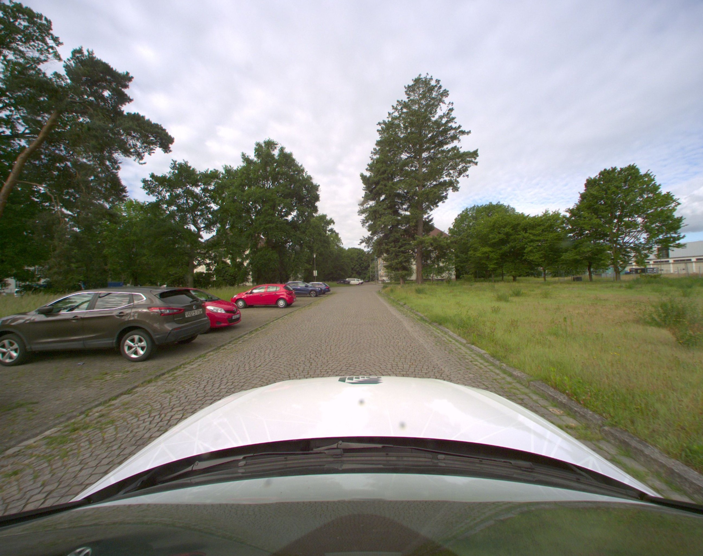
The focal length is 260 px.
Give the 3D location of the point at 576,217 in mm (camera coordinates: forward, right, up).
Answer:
(30006, 25118, 6651)

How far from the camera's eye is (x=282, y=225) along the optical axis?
42.0 metres

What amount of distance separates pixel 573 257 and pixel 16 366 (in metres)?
36.6

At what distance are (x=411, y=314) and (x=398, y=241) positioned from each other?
89.6 feet

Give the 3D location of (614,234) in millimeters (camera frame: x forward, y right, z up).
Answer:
(25670, 25213, 4069)

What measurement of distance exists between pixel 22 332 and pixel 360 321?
8.67 metres

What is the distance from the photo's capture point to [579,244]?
32.2 metres

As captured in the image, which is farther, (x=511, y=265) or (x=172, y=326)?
(x=511, y=265)

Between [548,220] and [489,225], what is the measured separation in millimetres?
7691

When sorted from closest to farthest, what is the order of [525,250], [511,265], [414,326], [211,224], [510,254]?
[414,326] → [211,224] → [525,250] → [511,265] → [510,254]

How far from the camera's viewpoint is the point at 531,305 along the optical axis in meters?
12.2

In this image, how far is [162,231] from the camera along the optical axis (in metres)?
28.7

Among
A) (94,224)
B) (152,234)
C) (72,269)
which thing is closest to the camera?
(72,269)

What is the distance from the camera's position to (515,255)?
43124mm

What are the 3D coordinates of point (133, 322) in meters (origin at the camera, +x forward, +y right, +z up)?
(5.65, -4.80, -0.98)

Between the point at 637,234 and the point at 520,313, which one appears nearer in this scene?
the point at 520,313

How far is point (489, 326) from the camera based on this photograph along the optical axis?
7.20m

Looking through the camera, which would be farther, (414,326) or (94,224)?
(94,224)

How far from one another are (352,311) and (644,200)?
96.0 ft

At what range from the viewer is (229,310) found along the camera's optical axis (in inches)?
353

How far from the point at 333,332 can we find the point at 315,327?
1150 mm

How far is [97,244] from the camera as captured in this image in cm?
4365

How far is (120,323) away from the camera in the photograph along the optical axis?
5.57 m
